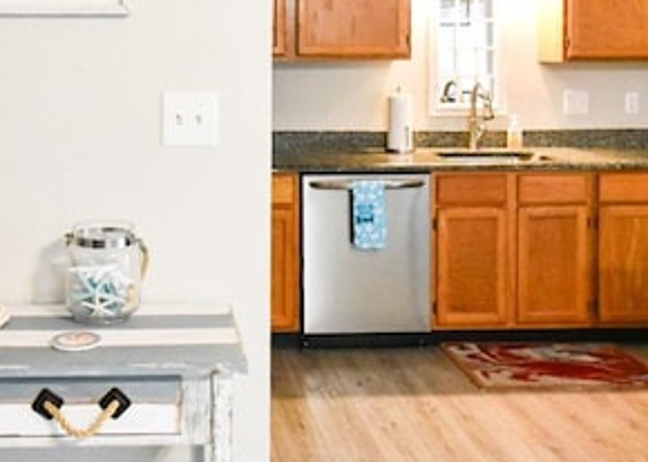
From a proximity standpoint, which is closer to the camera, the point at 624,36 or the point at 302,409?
the point at 302,409

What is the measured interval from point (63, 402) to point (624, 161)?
4.56 m

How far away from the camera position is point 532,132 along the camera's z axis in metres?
7.27

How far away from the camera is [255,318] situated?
305cm

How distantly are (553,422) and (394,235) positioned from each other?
1513 millimetres

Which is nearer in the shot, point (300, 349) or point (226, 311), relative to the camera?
point (226, 311)

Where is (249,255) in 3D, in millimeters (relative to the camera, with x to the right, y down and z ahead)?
(-154, 51, 3038)

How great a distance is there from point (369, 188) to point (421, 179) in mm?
250

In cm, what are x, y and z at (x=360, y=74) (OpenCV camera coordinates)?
(18, -75, 714)

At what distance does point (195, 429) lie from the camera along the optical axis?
2.52m

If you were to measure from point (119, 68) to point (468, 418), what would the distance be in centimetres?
266

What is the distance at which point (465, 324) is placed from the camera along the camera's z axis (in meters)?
6.65

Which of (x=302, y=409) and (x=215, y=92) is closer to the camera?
(x=215, y=92)

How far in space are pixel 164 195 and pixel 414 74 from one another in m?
4.30

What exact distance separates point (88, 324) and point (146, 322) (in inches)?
4.4

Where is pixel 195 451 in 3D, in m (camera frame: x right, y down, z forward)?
(-0.26, 0.46, 3.03)

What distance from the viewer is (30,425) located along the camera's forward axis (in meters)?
2.48

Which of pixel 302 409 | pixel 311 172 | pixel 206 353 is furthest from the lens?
pixel 311 172

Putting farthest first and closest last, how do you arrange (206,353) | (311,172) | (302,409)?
(311,172) > (302,409) > (206,353)

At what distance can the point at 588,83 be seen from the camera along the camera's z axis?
7.25 metres

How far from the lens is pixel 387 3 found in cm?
685

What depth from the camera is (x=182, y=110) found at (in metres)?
3.00

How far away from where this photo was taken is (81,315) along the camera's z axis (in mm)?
2810
